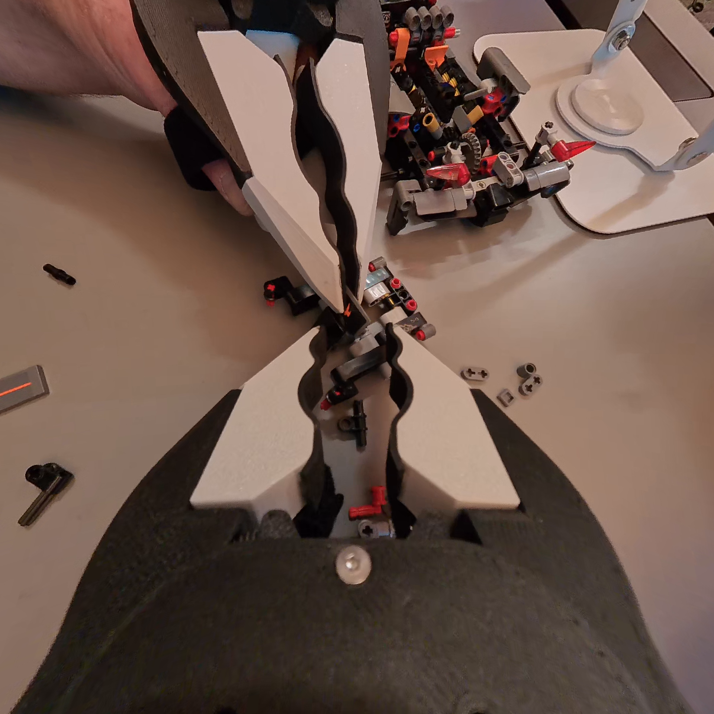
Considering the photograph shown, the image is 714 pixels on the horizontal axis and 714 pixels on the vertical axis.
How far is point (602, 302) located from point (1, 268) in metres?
0.367

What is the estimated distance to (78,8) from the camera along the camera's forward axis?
0.371 ft

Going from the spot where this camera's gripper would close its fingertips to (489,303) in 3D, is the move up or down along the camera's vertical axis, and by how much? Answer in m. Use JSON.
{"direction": "up", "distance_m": 0.020}

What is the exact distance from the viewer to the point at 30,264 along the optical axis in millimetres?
169

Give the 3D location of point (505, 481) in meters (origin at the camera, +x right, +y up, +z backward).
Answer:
(0.033, -0.028, -0.067)

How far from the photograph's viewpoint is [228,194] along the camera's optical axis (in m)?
0.131

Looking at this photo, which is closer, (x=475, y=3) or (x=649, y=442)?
(x=649, y=442)

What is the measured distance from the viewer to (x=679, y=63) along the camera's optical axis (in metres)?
0.305

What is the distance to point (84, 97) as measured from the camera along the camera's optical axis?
0.689 feet

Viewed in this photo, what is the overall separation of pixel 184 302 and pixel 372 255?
0.117 metres

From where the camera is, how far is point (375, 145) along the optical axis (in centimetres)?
12.9

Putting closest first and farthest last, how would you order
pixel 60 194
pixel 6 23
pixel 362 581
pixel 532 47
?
pixel 362 581 → pixel 6 23 → pixel 60 194 → pixel 532 47

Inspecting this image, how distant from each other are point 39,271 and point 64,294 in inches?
0.84

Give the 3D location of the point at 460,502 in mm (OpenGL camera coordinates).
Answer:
(22, -30, -63)

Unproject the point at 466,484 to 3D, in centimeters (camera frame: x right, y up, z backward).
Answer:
(2.4, -2.8, -6.6)

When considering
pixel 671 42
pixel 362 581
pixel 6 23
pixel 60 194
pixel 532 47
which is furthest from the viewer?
pixel 671 42

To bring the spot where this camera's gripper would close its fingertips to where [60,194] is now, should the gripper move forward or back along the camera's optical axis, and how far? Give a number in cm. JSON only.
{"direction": "forward", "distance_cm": 3.3}

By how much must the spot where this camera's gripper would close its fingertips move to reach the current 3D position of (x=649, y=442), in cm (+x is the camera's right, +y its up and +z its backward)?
(17.1, -6.5, -2.3)

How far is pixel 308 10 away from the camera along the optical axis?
108 mm

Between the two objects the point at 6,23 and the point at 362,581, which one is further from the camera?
the point at 6,23

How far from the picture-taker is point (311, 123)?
0.408 feet

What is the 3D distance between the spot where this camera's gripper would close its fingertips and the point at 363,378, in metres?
0.033

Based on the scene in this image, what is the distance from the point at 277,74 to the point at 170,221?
0.123m

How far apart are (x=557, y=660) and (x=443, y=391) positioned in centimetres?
6.1

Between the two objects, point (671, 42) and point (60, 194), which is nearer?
point (60, 194)

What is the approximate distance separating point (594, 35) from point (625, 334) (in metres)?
0.322

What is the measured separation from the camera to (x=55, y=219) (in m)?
0.179
